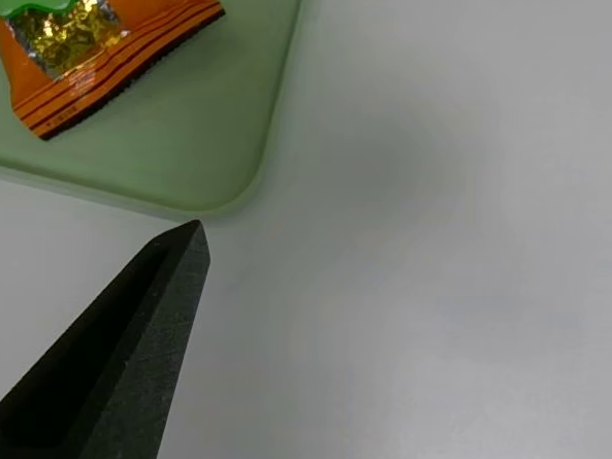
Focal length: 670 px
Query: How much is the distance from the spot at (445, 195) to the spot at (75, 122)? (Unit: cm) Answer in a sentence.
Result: The direct distance between the spot at (445, 195) and the spot at (75, 122) works out to 18.2 cm.
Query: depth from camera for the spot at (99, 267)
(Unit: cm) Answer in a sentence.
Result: The depth of the spot at (99, 267) is 34.6 cm.
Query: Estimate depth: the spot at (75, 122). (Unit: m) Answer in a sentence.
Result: Looking through the camera, the spot at (75, 122) is about 0.344 m away.
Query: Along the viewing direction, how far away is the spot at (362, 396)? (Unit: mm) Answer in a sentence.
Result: The estimated depth of the spot at (362, 396) from the camera is 324 mm.
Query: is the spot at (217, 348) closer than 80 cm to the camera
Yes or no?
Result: Yes
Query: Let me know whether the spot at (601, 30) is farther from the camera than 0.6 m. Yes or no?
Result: No
